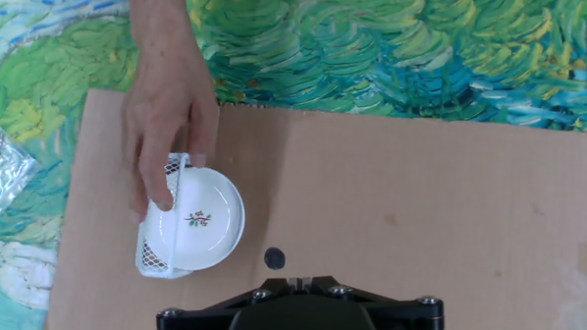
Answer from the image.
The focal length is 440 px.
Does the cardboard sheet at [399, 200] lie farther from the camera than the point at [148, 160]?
yes
